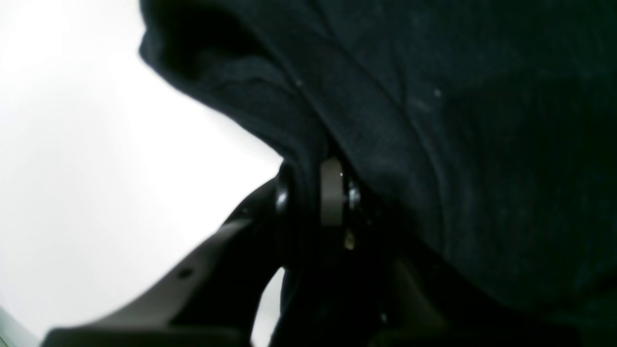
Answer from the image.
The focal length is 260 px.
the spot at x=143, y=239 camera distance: 0.16 m
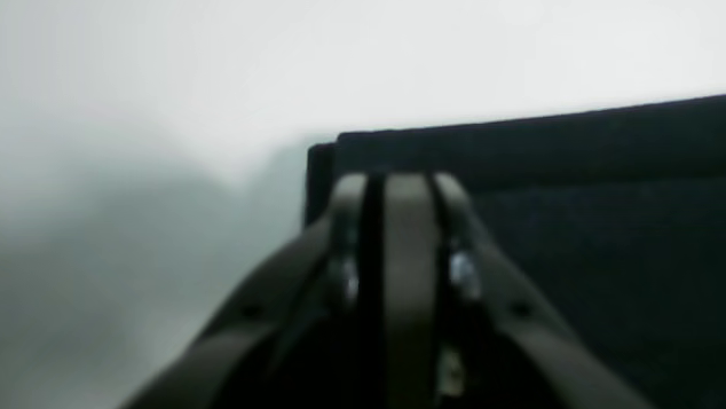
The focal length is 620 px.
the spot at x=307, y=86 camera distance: 0.21 m
